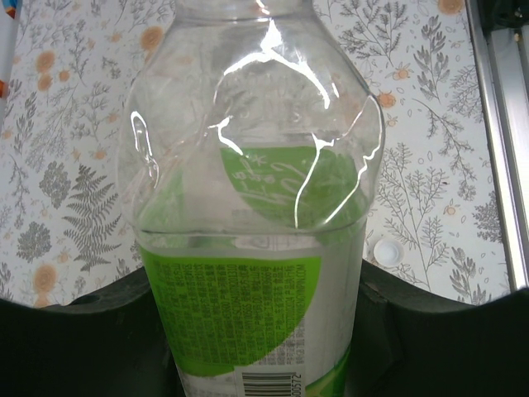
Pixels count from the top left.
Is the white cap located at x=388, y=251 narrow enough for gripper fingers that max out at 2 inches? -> Yes.
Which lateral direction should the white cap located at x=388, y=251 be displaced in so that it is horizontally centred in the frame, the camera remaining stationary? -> Left.
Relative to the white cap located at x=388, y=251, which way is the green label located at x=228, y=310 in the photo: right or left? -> Left.
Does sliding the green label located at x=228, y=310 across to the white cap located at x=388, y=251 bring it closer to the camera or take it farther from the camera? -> Farther.
